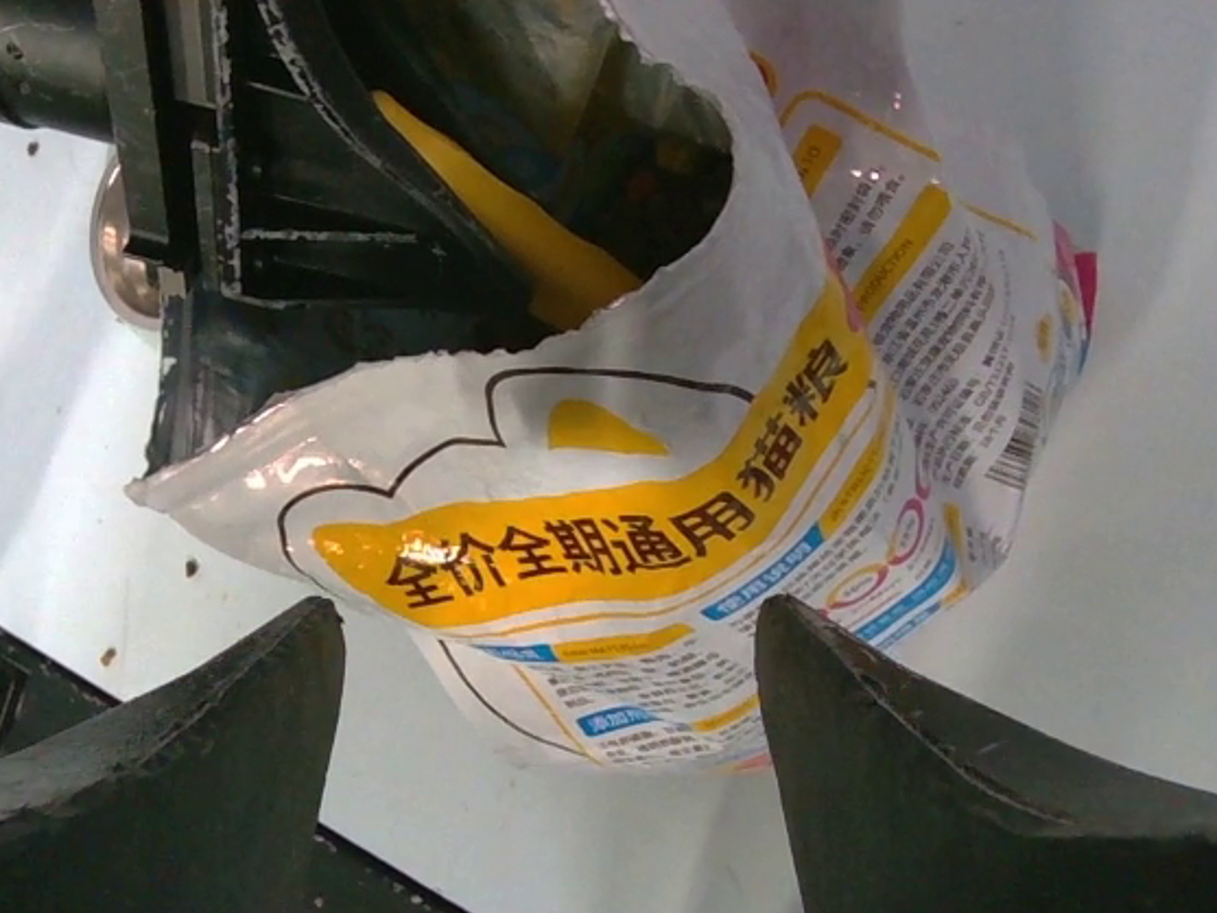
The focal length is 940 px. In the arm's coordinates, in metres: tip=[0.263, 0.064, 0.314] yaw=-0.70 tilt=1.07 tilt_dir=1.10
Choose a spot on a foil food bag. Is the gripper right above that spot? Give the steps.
Foil food bag: at (743, 444)
Going straight down, the gripper lands at: (657, 615)
Offset right in the picture ≈ 0.025 m
Offset up in the picture ≈ 0.031 m
Picture right, in the arm's axes = (cos(yaw), sin(yaw)) = (cos(-0.70), sin(-0.70)) = (0.765, -0.644)
Picture up, in the arm's axes = (-sin(yaw), cos(yaw)) = (0.644, 0.765)
Move = offset right · picture right + offset up · picture up = 0.025 · (0.765, -0.644) + 0.031 · (0.644, 0.765) = (0.039, 0.008) m
Target = tip + move = (0.263, 0.064) + (0.039, 0.008) = (0.302, 0.072) m
Length of the move = √(0.039² + 0.008²) = 0.040 m
Lined up (within 0.02 m)? 0.040 ≥ 0.02, so no
